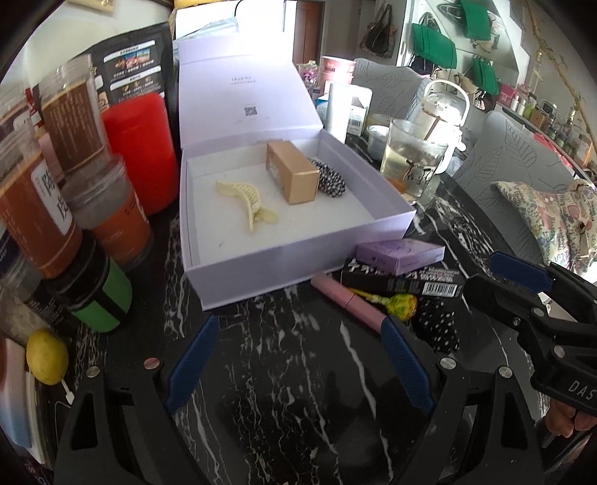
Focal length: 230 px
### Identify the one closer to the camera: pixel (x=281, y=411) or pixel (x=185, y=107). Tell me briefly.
Pixel (x=281, y=411).

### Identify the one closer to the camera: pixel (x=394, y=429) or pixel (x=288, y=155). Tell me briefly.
Pixel (x=394, y=429).

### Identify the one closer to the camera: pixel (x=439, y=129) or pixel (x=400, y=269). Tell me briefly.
Pixel (x=400, y=269).

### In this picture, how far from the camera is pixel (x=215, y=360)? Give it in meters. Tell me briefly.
Somewhere near 0.163 m.

